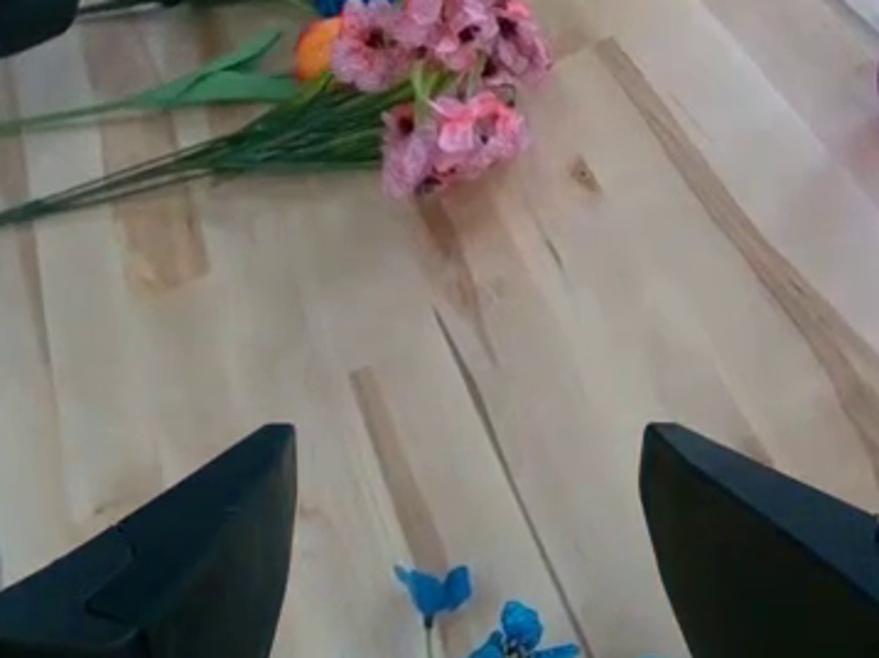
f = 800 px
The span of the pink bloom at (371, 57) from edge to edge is 1.0 inches.
